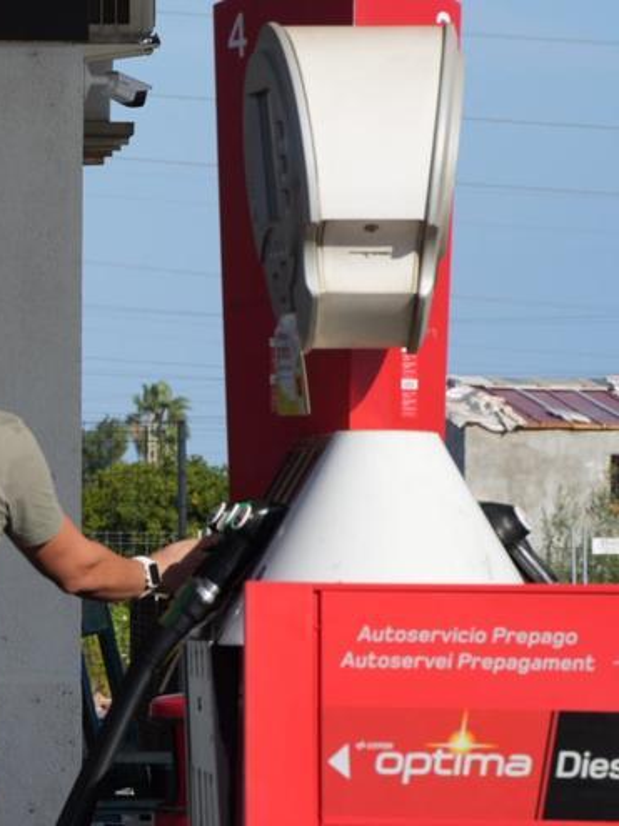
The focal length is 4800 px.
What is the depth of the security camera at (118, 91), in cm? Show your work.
Edge pixels: (92, 76), (147, 100)
True size ≈ 25.3 cm
Size in the image = √((147 − 92)² + (100 − 76)²) = 60 px
Depth = focal length × true size ÷ size in the image = 4800 × 25.3 ÷ 60 = 2024.0 cm
